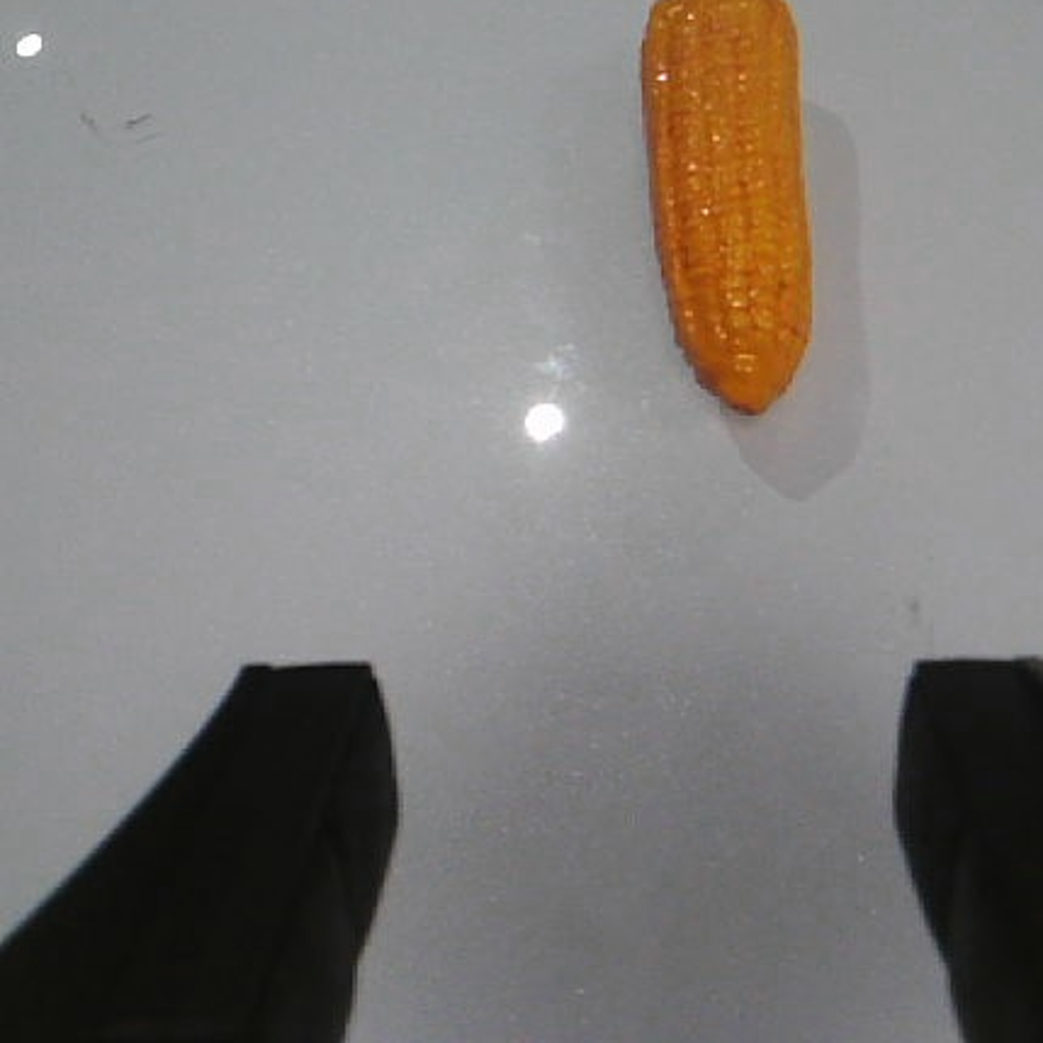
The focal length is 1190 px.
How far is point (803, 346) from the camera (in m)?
0.314
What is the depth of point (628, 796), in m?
0.287
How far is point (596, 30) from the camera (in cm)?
40.9
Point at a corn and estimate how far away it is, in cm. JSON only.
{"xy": [723, 71], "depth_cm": 33.0}
